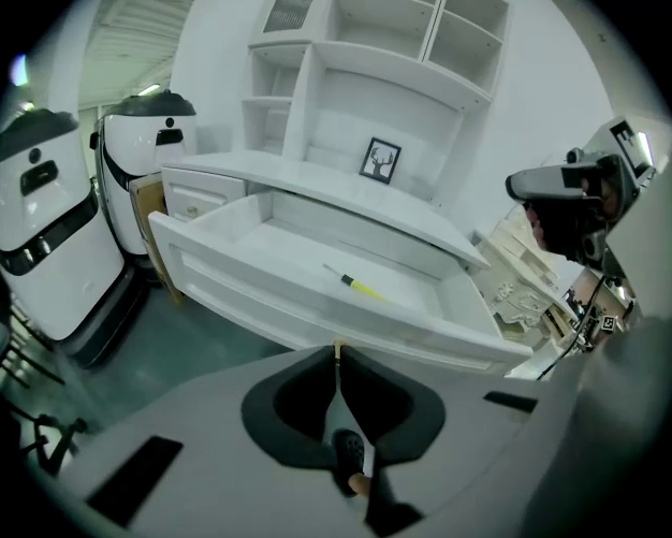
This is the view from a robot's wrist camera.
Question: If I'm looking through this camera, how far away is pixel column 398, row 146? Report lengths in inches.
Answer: 27.1

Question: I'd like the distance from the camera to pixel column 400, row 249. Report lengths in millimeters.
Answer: 430

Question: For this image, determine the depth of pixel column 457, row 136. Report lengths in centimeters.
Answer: 56.1

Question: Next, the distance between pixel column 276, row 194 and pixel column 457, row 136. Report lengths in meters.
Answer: 0.919

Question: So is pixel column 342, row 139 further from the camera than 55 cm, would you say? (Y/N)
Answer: Y.

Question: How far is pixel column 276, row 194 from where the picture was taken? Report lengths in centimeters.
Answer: 41.9

